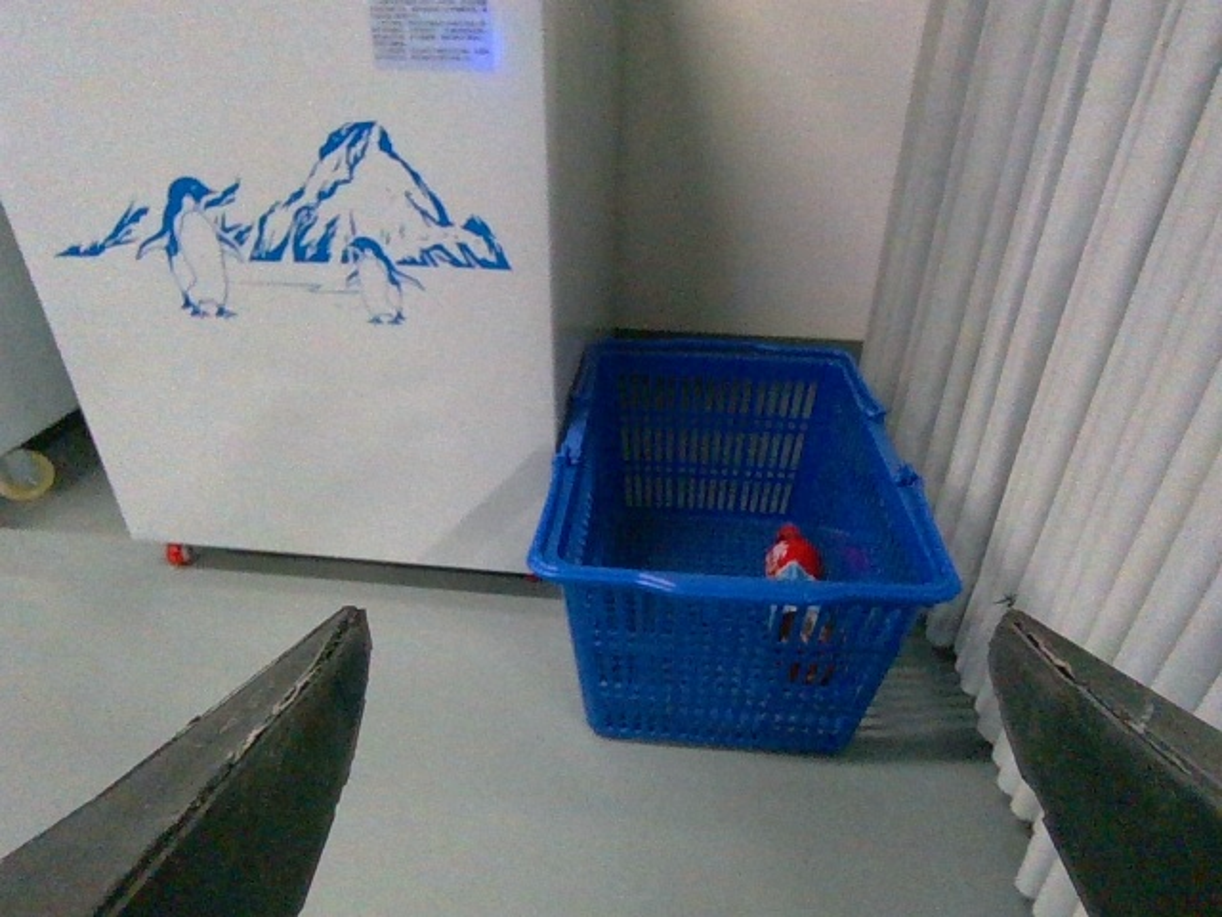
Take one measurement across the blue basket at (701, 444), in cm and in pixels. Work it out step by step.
Actual span ≈ 32.1 cm
Edge pixels: (539, 529), (950, 560)
Span in the image = √((950 − 539)² + (560 − 529)²) = 412 px
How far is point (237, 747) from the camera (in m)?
0.073
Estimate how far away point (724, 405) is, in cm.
92.5
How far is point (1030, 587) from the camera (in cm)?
64.1
